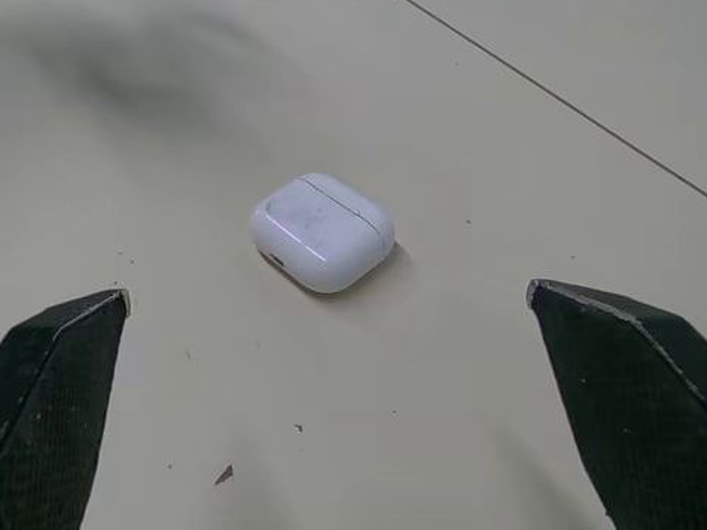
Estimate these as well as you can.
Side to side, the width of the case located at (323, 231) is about 5 centimeters.
